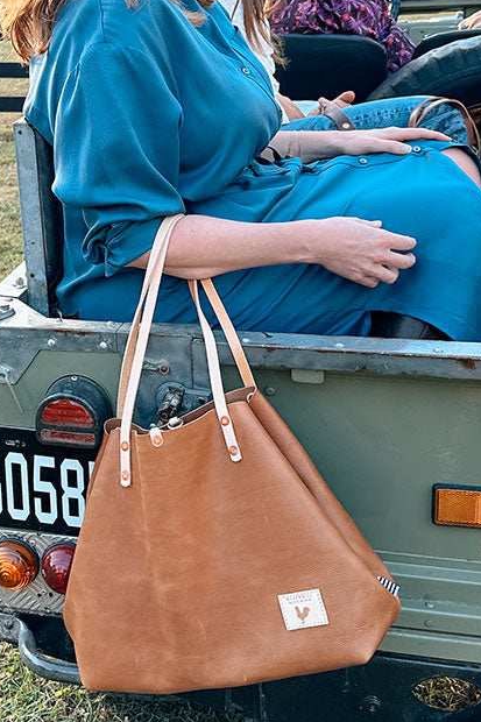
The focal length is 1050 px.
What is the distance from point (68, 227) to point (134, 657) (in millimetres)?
787

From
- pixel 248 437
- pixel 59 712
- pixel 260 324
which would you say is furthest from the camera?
pixel 59 712

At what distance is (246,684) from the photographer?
5.37 feet

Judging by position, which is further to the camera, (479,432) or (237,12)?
(237,12)

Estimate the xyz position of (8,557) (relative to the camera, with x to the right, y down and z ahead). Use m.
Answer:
(-0.43, 0.36, 2.01)

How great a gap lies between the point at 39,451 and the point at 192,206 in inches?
20.8

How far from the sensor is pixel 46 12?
181 centimetres

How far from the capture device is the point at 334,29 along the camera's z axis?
3.39 metres

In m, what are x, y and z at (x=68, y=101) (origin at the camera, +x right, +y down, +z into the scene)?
(-0.29, -0.43, 1.70)

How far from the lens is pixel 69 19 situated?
1.74 m

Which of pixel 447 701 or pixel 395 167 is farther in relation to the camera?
pixel 447 701

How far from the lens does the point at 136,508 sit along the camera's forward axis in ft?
5.41

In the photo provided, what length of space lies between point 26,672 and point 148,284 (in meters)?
1.41

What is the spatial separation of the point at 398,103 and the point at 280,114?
1.76ft

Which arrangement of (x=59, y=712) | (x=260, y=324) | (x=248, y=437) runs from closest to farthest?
(x=248, y=437)
(x=260, y=324)
(x=59, y=712)

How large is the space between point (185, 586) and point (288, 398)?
0.36 metres

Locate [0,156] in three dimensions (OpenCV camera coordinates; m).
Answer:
(-2.21, -1.88, 9.51)

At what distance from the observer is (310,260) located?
1.82 metres

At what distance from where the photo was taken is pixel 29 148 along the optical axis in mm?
1861

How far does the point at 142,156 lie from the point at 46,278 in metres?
0.40

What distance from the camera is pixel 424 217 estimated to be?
6.09 ft

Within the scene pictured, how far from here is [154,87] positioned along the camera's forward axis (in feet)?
5.57

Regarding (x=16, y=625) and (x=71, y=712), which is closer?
(x=16, y=625)
